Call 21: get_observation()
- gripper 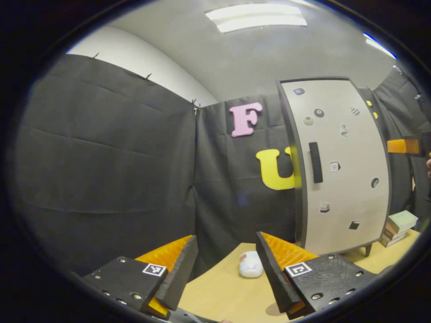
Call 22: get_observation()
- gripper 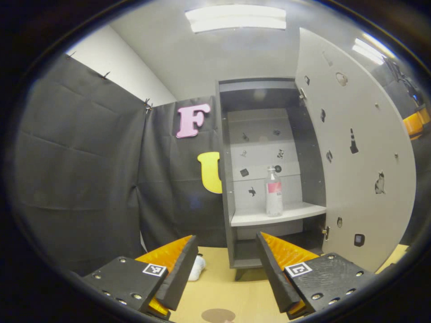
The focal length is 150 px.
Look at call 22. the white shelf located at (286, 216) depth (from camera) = 0.44 m.
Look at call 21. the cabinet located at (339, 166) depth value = 0.35 m.
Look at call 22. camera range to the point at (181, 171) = 1.07 m.
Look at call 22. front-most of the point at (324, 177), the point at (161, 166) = The point at (324, 177).
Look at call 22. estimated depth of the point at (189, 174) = 1.05 m.
